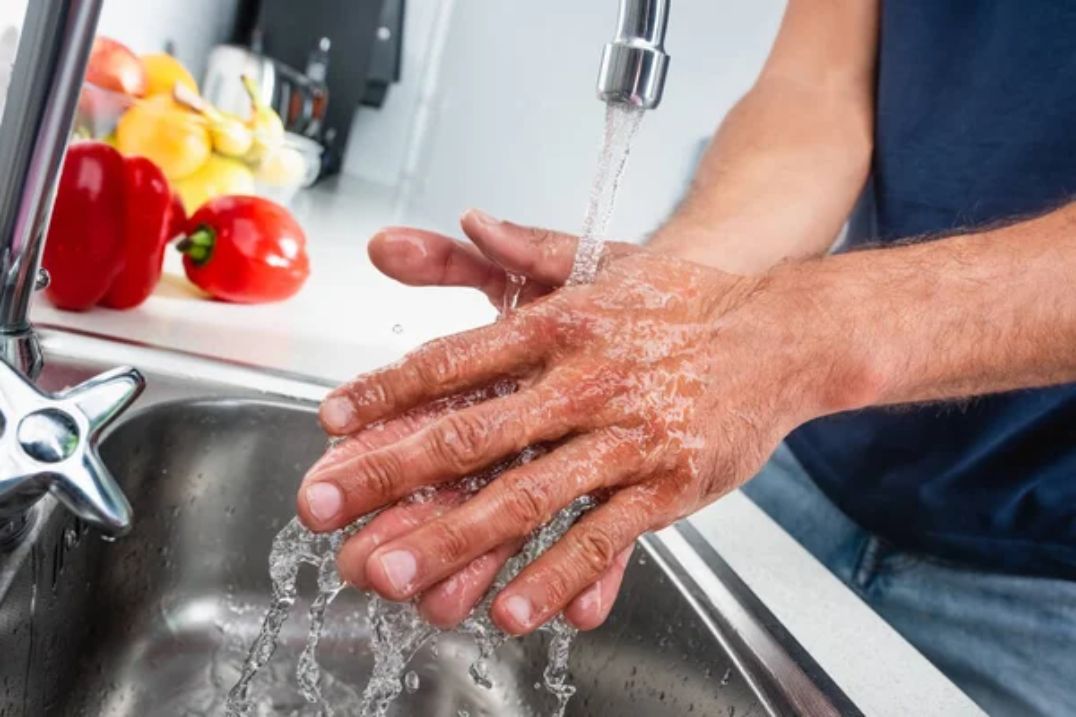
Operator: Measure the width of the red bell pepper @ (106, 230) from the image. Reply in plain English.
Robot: It measures about 9.5 cm.
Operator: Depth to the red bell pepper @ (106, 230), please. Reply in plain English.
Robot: I'd say 85.1 cm.
